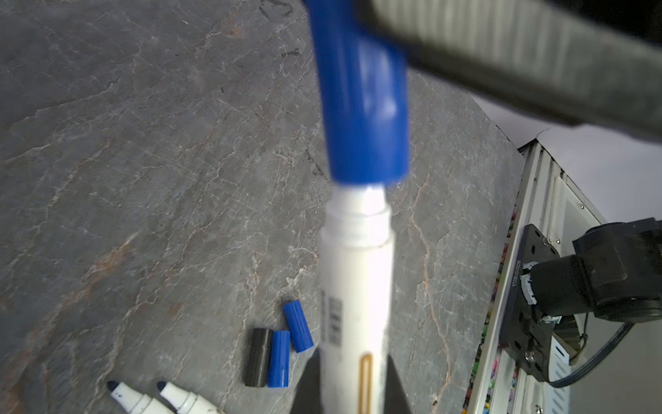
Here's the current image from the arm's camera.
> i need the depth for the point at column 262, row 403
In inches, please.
Somewhere near 8.5 in.
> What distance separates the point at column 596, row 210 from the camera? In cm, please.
Close to 59.9 cm.
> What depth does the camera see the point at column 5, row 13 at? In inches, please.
Roughly 9.0 in.
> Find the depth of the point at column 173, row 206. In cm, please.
The camera is 23.4 cm from the point at column 173, row 206.
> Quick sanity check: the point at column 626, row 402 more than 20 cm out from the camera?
Yes
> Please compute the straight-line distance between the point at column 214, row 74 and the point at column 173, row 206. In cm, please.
I'd say 13.0 cm.
